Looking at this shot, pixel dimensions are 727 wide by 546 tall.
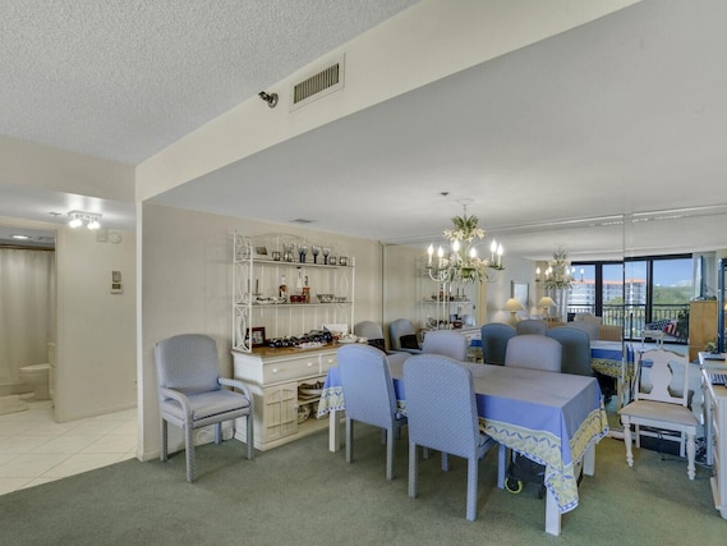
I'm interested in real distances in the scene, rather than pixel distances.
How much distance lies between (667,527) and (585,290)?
10.5 feet

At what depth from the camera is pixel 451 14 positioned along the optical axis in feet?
4.39

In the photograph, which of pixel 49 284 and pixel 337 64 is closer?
pixel 337 64

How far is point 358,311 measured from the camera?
5513 millimetres

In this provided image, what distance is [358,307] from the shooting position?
5505 millimetres

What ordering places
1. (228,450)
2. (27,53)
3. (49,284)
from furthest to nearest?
(49,284)
(228,450)
(27,53)

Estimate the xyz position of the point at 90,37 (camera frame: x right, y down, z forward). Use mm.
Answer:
(-1106, -950, 1533)

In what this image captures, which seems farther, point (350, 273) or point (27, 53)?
point (350, 273)

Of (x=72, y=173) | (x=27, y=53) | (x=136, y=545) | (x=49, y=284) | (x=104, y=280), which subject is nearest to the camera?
(x=27, y=53)

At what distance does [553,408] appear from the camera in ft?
7.61

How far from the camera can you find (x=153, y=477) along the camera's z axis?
2989 millimetres

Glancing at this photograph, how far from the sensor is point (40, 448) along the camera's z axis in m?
3.51

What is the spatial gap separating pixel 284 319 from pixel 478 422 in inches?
103

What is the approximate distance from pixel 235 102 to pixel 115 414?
165 inches

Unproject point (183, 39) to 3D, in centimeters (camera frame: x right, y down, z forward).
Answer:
(-73, -94, 155)

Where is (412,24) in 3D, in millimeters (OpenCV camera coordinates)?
(176, -907, 1435)

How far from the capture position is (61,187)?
287 centimetres

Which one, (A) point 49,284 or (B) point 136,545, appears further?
(A) point 49,284

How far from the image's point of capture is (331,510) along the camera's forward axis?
8.40ft

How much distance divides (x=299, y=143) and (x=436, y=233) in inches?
140

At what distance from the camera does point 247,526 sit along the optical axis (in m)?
2.38

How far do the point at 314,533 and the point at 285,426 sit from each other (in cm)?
149

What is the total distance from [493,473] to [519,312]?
4.04m
